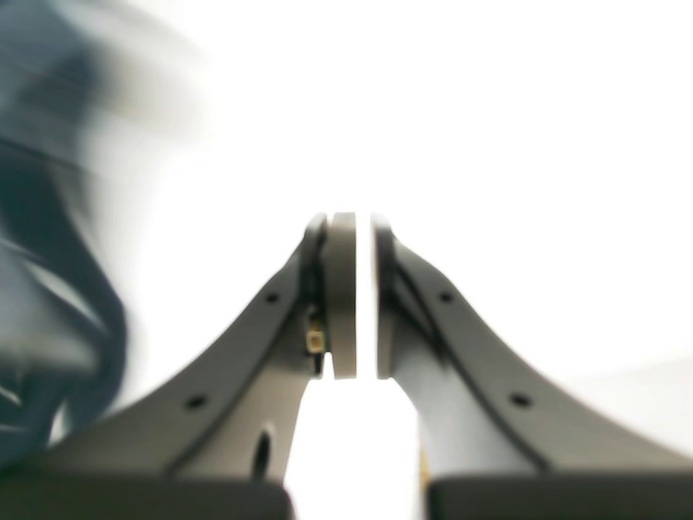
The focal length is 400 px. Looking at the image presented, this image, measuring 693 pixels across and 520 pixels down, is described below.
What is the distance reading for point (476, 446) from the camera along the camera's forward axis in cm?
5.9

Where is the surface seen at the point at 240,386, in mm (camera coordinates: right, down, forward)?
(-16, 19, 60)

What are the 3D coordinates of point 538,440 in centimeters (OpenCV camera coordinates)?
(2.4, 2.3, 4.9)

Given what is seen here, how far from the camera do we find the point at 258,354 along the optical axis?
0.222ft

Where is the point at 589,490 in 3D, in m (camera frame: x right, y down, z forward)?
(0.022, 0.021, 0.035)

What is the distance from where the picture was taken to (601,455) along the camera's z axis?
0.152ft

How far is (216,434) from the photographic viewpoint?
0.052m

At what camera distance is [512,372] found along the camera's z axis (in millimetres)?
61

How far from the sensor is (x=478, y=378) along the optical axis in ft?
0.197

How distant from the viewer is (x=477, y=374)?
0.061 meters

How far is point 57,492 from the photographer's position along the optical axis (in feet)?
0.123

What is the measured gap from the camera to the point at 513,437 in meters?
0.050
